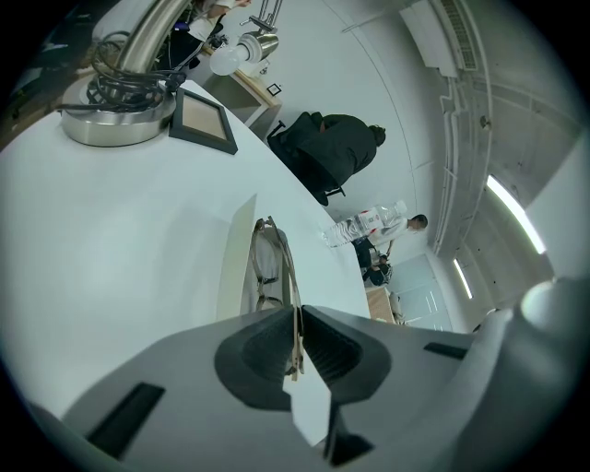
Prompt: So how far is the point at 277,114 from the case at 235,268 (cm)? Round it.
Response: Around 230 centimetres

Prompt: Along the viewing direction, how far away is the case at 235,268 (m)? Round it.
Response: Around 0.10 metres

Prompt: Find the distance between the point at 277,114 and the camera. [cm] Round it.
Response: Around 157 centimetres

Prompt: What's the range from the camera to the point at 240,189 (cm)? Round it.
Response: Around 19 centimetres

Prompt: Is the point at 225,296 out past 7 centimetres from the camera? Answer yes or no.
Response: Yes

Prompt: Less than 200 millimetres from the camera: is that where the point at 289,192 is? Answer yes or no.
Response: No

